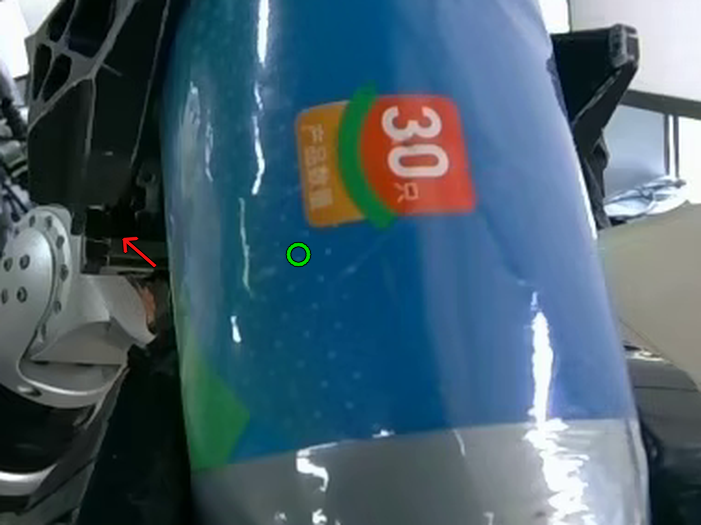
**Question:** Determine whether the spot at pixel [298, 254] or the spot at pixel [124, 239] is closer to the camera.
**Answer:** the spot at pixel [298, 254]

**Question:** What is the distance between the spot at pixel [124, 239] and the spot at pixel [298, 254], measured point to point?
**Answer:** roughly 53 mm

